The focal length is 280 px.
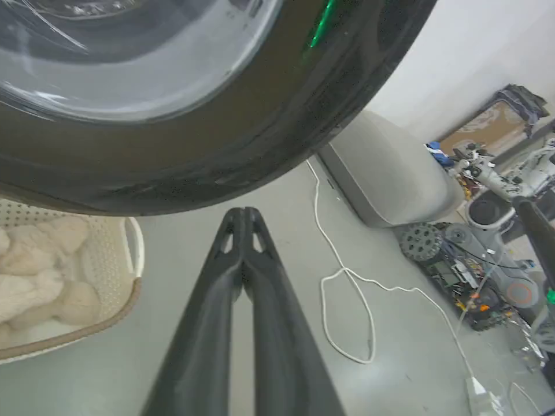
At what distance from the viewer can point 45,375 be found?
373mm

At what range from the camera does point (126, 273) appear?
0.42 m

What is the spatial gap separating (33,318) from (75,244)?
0.404 ft

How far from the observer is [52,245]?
37.7cm

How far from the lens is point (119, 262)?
440 millimetres

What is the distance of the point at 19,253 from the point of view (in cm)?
33.2

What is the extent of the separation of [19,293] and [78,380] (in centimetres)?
19.1

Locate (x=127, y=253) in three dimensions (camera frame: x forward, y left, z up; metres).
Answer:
(0.436, 0.241, -0.074)

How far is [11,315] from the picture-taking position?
11.53 inches

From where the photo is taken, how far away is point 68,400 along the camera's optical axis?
0.38m

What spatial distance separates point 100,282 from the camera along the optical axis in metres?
0.45

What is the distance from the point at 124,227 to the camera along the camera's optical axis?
0.45 meters

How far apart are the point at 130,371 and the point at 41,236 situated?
0.27 metres

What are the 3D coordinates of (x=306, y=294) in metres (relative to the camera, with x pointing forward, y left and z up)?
(0.838, -0.084, -0.252)

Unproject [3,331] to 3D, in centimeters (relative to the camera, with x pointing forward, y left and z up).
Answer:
(31.1, 34.1, -15.6)
